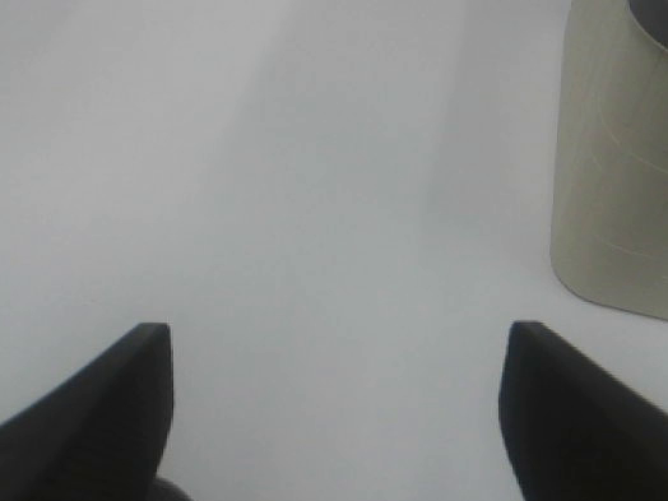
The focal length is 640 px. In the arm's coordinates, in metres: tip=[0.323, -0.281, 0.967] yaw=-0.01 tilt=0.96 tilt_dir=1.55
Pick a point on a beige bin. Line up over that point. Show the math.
Beige bin: at (650, 174)
Going straight down, the gripper lands: below the picture
Gap right in the picture ≈ 0.160 m
Gap up in the picture ≈ 0.144 m
Picture right, in the arm's axes = (cos(yaw), sin(yaw)) = (cos(-0.01), sin(-0.01)) = (1.000, -0.010)
Picture up, in the arm's axes = (-sin(yaw), cos(yaw)) = (0.010, 1.000)
Move = gap right × picture right + gap up × picture up = 0.160 × (1.000, -0.010) + 0.144 × (0.010, 1.000) = (0.161, 0.142) m
New position = tip + move = (0.323, -0.281) + (0.161, 0.142) = (0.484, -0.139) m
Distance to move = √(0.161² + 0.142²) = 0.215 m
Lined up before the move (within 0.02 m)? 0.215 ≥ 0.02, so no
